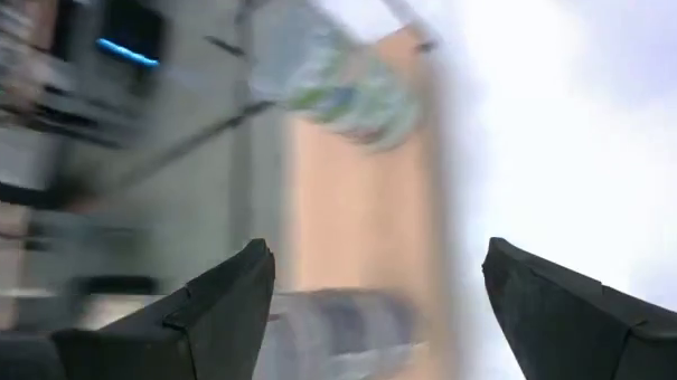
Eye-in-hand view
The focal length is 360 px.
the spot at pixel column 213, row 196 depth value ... 2.35 m
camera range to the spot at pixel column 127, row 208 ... 3.28 m
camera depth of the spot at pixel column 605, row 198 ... 0.31 m
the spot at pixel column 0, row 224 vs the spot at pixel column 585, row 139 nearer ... The spot at pixel column 585, row 139
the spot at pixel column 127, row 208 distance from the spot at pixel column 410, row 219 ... 3.51 m
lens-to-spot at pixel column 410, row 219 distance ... 0.39 m
